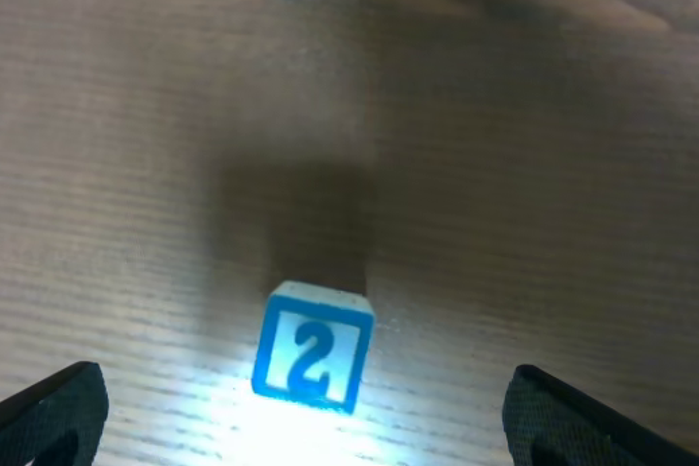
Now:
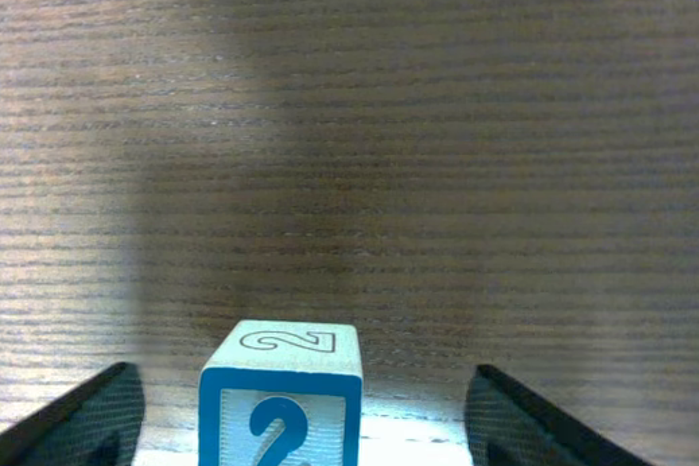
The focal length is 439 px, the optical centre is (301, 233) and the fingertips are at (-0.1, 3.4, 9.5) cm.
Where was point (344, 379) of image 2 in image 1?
[362, 315]
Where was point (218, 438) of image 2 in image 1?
[273, 343]
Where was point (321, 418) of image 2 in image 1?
[342, 340]
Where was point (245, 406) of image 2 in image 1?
[293, 324]
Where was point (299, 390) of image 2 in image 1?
[330, 319]
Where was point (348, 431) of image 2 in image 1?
[358, 351]
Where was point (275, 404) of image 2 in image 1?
[313, 326]
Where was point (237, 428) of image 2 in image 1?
[286, 339]
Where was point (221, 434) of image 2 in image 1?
[275, 341]
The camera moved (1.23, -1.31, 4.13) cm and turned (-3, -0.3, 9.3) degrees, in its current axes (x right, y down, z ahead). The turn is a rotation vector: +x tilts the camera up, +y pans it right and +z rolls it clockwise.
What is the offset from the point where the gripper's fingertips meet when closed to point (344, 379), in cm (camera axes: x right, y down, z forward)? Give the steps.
In image 1: (362, 315)
Lens distortion: small
Corrected for the turn = (362, 315) rotated by (3, 0.3, -9.3) degrees = (374, 281)
Disparity in y = 281 - 379 = -98 px
Pixels from centre = 281 - 233 = 48 px
Depth = (focal length * move down - pixels from centre * move ahead) / disparity = (439 * (-1.31) - 48 * 4.13) / (-98) = (-575.09 - 198.24) / (-98) = -773.33 / (-98) = 7.9 cm
Right of the camera = (x - centre x) * depth / focal length = (344 - 301) * 7.9 / 439 = 0.8 cm
Down from the camera = (y - centre y) * depth / focal length = (379 - 233) * 7.9 / 439 = 2.6 cm
Offset = (right, down, depth) - fingertips = (0.8, 2.6, 7.9) - (-0.1, 3.4, 9.5) = (0.9, -0.8, -1.6) cm
Between the fingers? maybe
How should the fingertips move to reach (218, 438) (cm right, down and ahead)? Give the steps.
In image 1: (273, 343)
Lens distortion: small
Corrected for the turn = (273, 343) rotated by (3, 0.3, -9.3) degrees = (292, 322)
Disparity in y = 322 - 438 = -116 px
Pixels from centre = 322 - 233 = 89 px
Depth = (focal length * move down - pixels from centre * move ahead) / disparity = (439 * (-1.31) - 89 * 4.13) / (-116) = (-575.09 - 367.57) / (-116) = -942.66 / (-116) = 8.1 cm
Right of the camera = (x - centre x) * depth / focal length = (218 - 301) * 8.1 / 439 = -1.5 cm
Down from the camera = (y - centre y) * depth / focal length = (438 - 233) * 8.1 / 439 = 3.8 cm
Offset = (right, down, depth) - fingertips = (-1.5, 3.8, 8.1) - (-0.1, 3.4, 9.5) = (-1.4, 0.4, -1.4) cm
Between the fingers? yes
